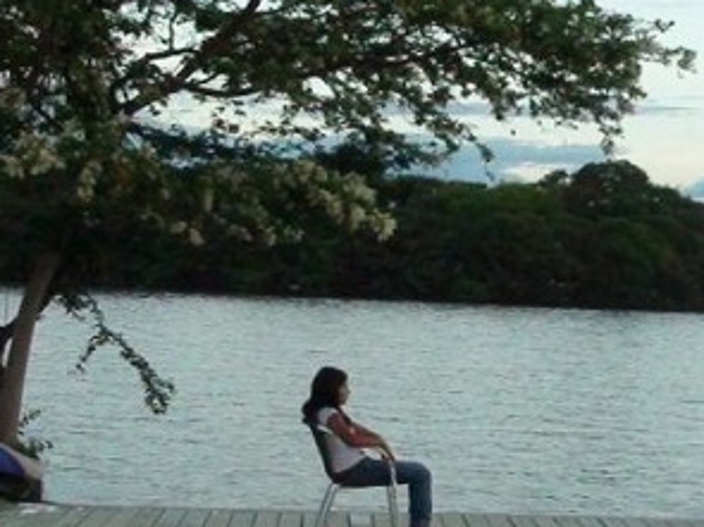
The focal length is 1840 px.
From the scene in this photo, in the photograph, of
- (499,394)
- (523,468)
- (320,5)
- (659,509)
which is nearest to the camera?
(320,5)

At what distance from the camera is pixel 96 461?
25.8 metres

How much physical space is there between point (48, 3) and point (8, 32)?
750mm

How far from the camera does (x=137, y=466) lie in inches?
1004

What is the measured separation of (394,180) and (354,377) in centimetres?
3094

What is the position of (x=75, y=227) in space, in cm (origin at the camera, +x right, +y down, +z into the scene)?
(-231, -29, 1564)

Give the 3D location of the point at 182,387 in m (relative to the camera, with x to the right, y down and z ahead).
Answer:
(-3.76, 2.77, 41.27)

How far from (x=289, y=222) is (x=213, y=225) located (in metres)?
0.65

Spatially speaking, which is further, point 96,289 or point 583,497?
point 583,497

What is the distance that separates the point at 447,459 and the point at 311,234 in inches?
516

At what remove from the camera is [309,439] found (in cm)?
2986

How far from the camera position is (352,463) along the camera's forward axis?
11094 millimetres

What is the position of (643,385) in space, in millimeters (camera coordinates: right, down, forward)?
(8159, 3405, 51187)

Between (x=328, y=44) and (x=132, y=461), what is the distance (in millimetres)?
12201

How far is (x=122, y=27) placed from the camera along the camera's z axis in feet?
49.5

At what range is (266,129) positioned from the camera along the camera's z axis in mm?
16036

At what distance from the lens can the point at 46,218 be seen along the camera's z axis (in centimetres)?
1549

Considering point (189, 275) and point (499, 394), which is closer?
point (189, 275)

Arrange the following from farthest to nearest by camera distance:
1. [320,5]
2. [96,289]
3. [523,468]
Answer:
[523,468], [96,289], [320,5]

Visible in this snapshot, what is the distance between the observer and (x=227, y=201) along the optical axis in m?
15.3

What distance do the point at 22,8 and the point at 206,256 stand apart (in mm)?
2852

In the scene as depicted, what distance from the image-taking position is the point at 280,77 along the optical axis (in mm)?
15163

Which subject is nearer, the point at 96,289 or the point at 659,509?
the point at 96,289
